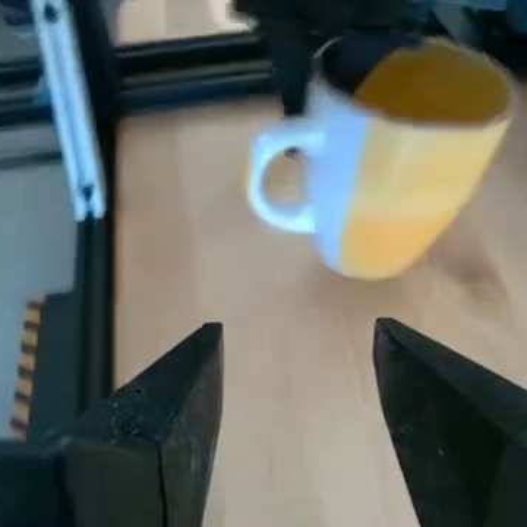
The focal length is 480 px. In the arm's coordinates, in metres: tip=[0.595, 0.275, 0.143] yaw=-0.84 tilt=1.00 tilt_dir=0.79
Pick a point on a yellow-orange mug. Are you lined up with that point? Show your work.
Yellow-orange mug: at (403, 154)
Going straight down, the gripper lands at: (297, 485)
Error right in the picture: about 0.048 m
Error up in the picture: about 0.097 m
Picture right, in the arm's axes = (cos(yaw), sin(yaw)) = (cos(-0.84), sin(-0.84)) = (0.667, -0.745)
Picture up, in the arm's axes = (-sin(yaw), cos(yaw)) = (0.745, 0.667)
Move = error right * picture right + error up * picture up = 0.048 * (0.667, -0.745) + 0.097 * (0.745, 0.667) = (0.104, 0.029) m
Target = tip + move = (0.595, 0.275) + (0.104, 0.029) = (0.699, 0.304) m
Distance to move = sqrt(0.104^2 + 0.029^2) = 0.108 m
Lined up (within 0.02 m)? 0.108 >= 0.02, so no
